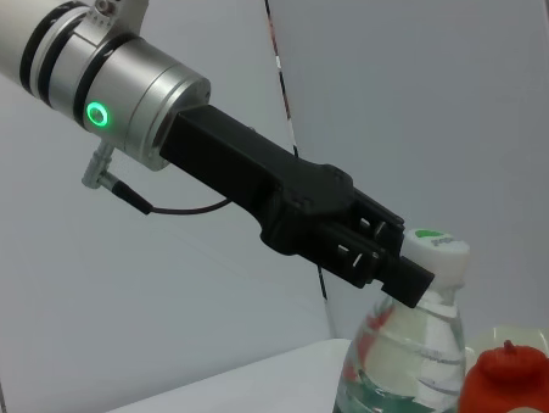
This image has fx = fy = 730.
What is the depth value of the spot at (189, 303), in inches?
34.8 in

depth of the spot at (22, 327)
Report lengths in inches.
31.8 in

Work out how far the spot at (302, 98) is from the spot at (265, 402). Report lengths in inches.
14.8 in

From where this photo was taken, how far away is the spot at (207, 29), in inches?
35.6 in

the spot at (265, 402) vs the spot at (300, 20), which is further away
the spot at (300, 20)

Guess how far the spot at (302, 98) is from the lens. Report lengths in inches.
36.0 in

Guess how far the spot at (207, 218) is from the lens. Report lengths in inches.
35.3 in

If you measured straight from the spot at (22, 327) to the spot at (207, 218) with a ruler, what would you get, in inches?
9.6 in

